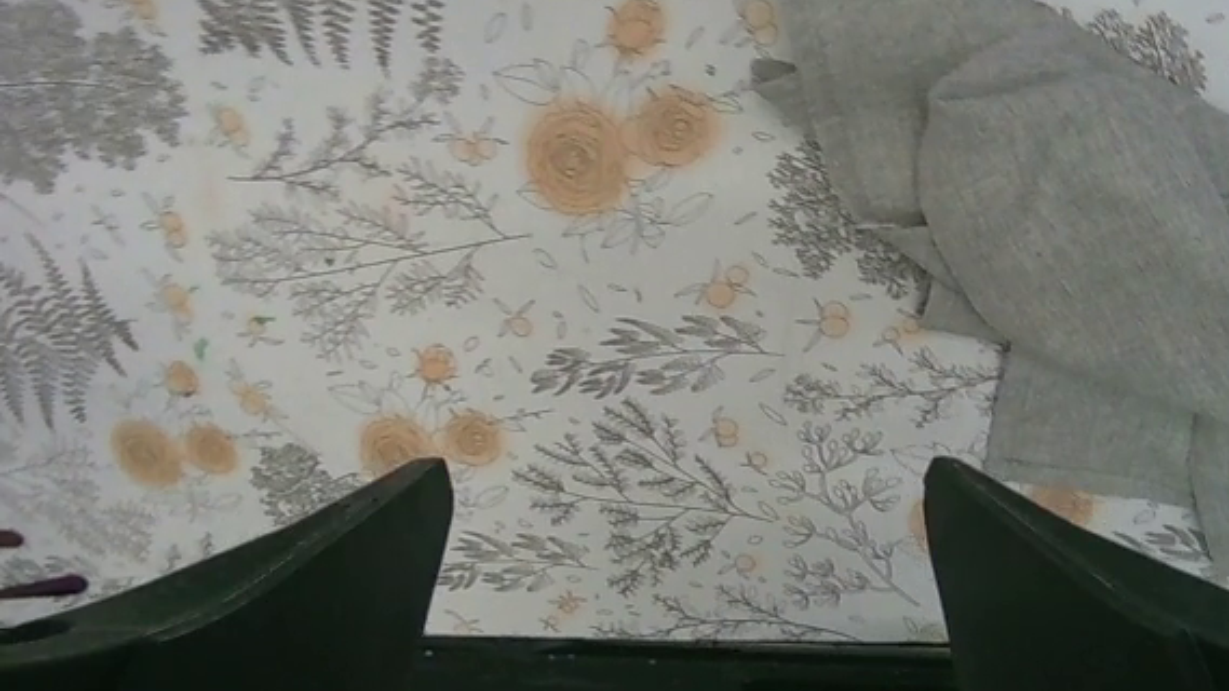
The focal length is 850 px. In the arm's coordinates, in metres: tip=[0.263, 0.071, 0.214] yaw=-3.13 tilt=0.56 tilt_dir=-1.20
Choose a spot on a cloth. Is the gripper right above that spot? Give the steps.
Cloth: at (1173, 273)
Spot straight below the gripper: (801, 248)
Gap right in the picture ≈ 0.120 m
Gap up in the picture ≈ 0.009 m (as if seen from straight overhead; perspective puts the point's pixel below the landing spot)
Picture right, in the arm's axes = (cos(yaw), sin(yaw)) = (cos(-3.13), sin(-3.13)) = (-1.000, -0.012)
Picture up, in the arm's axes = (-sin(yaw), cos(yaw)) = (0.012, -1.000)
Move = gap right * picture right + gap up * picture up = 0.120 * (-1.000, -0.012) + 0.009 * (0.012, -1.000) = (-0.120, -0.010) m
New position = tip + move = (0.263, 0.071) + (-0.120, -0.010) = (0.143, 0.061) m
Distance to move = sqrt((-0.120)^2 + (-0.010)^2) = 0.120 m
Lined up (within 0.02 m)? 0.120 >= 0.02, so no
